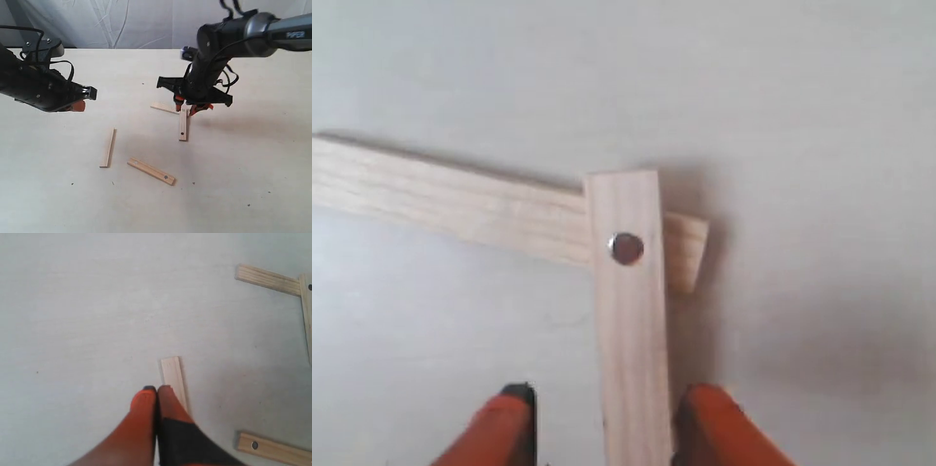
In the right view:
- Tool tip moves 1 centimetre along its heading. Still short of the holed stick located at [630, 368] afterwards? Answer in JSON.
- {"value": true}
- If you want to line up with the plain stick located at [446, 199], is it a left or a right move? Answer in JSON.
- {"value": "left"}
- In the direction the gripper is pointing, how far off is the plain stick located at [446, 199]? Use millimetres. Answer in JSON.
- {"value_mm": 53}
